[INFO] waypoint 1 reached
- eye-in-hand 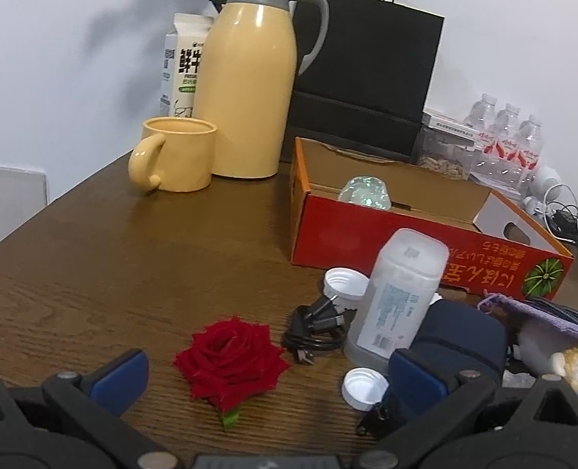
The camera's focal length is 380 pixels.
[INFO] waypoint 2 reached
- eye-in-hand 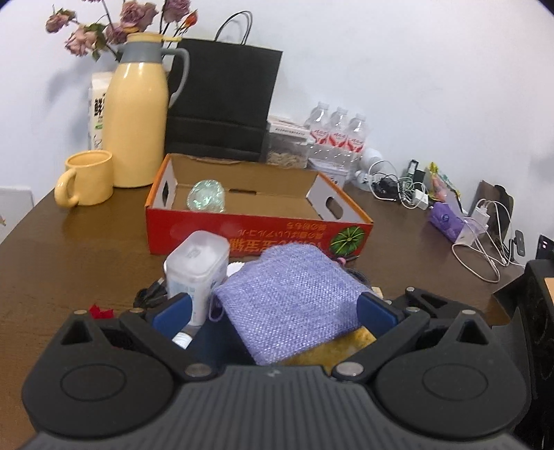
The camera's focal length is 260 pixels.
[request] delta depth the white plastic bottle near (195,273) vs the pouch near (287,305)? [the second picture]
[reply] 40 mm
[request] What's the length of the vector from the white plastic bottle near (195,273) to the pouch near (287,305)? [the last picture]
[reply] 84 mm
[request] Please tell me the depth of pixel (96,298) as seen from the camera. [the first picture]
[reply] 257 mm
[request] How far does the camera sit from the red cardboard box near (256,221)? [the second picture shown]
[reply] 325 mm
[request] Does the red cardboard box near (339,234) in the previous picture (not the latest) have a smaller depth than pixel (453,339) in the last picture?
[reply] no
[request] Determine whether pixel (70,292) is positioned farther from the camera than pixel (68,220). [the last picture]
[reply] no
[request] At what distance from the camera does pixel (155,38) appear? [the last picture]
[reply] 342 mm
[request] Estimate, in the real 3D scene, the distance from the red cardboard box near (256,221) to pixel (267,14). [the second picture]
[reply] 606 mm
